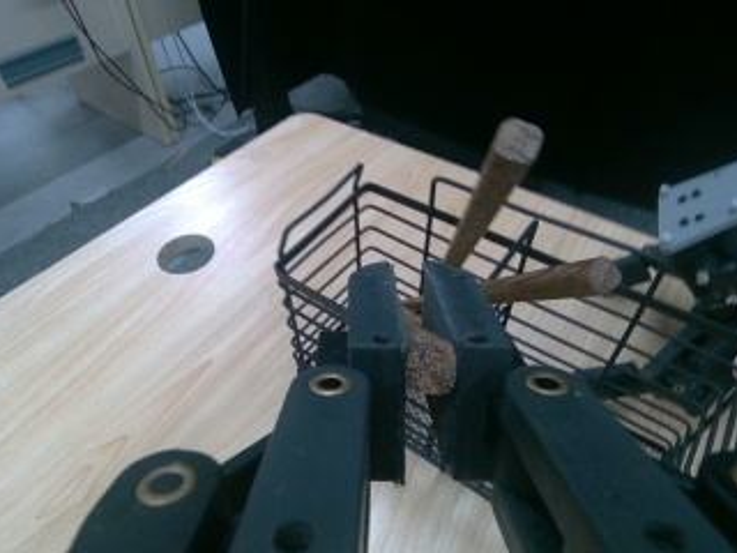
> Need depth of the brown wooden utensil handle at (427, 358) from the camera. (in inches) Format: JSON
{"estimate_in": 3.3}
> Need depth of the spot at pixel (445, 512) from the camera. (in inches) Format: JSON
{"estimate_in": 11.1}
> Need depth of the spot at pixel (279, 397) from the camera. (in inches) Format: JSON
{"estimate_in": 13.2}
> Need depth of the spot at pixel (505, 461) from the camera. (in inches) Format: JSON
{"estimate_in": 3.0}
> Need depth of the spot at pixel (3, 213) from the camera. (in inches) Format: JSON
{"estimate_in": 56.4}
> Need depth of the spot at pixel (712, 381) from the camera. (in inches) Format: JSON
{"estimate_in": 10.9}
